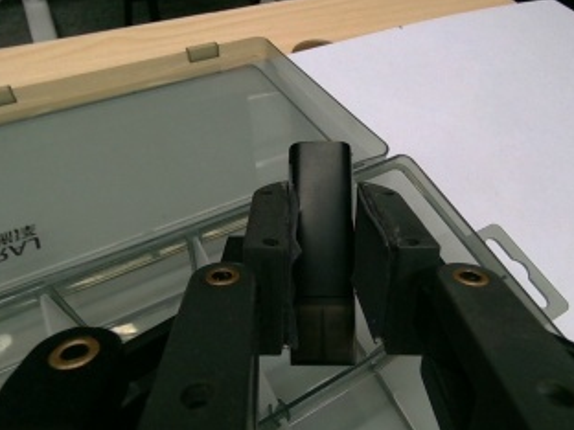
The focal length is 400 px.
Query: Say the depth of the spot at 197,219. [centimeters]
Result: 18
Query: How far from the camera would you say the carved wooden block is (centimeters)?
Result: carved wooden block not found
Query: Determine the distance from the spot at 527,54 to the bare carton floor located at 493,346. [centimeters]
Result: not visible
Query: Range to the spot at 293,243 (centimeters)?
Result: 9
